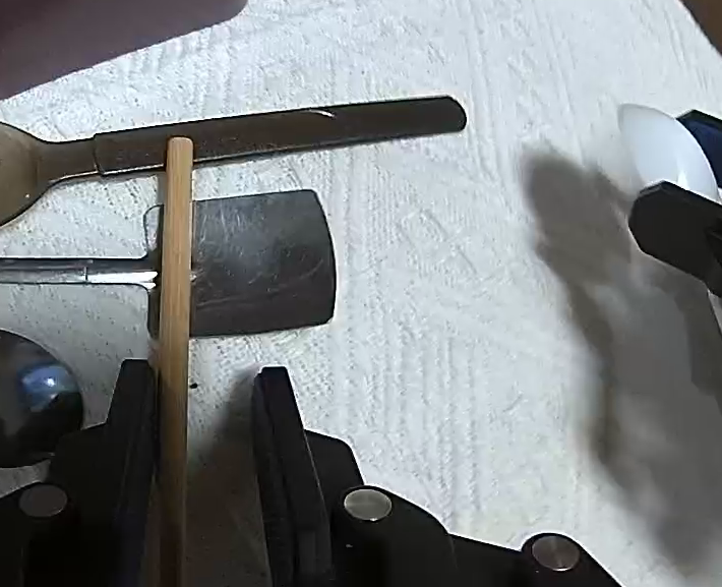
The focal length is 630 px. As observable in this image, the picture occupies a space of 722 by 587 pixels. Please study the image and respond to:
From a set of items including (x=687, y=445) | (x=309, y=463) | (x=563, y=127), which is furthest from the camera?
(x=563, y=127)

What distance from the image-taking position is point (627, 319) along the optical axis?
174 millimetres

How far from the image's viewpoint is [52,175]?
0.127 meters

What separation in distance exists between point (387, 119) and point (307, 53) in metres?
0.030

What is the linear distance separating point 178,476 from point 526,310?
0.096 metres

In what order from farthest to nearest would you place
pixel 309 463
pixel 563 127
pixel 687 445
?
1. pixel 563 127
2. pixel 687 445
3. pixel 309 463

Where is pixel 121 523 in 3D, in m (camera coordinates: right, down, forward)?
(-0.030, 0.032, 0.076)

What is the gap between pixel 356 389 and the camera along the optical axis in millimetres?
138

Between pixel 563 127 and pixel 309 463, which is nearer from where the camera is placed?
pixel 309 463

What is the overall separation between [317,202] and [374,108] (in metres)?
0.036

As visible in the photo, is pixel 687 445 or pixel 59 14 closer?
pixel 59 14

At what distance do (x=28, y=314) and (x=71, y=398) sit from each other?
2.1 centimetres

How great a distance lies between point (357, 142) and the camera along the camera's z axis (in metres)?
0.161

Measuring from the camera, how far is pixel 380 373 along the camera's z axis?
0.141 meters

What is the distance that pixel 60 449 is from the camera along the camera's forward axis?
90mm

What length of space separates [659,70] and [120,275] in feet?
0.720

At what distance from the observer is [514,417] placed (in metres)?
0.149

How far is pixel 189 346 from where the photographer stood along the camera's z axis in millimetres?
128

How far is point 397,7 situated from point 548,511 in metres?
0.153

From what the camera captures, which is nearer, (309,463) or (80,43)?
(309,463)

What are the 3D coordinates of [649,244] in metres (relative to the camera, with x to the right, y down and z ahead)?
(0.066, -0.009, 0.132)

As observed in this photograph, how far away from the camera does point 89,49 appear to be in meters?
0.135

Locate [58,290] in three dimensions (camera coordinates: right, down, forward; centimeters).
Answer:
(-6.4, 0.0, 12.2)
